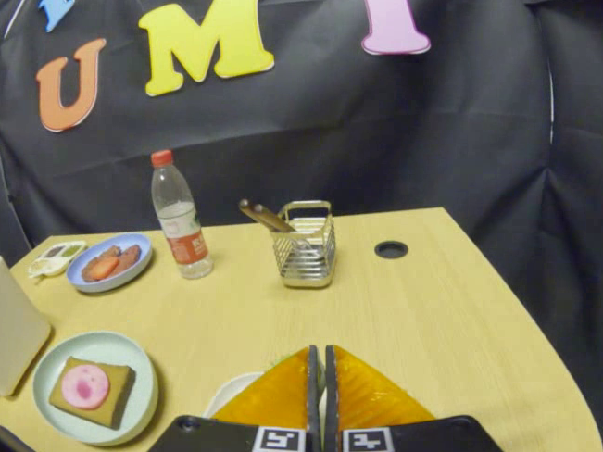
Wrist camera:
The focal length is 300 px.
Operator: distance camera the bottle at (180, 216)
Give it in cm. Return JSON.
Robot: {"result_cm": 42.9}
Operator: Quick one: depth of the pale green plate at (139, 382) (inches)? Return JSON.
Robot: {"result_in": 10.0}
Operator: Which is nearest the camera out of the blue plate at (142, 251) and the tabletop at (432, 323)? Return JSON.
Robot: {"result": "tabletop"}
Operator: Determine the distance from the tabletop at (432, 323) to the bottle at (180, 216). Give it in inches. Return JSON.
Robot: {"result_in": 15.3}
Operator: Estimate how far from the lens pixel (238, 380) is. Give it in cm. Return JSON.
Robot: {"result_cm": 26.6}
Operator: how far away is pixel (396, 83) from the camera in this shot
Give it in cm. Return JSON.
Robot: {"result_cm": 60.3}
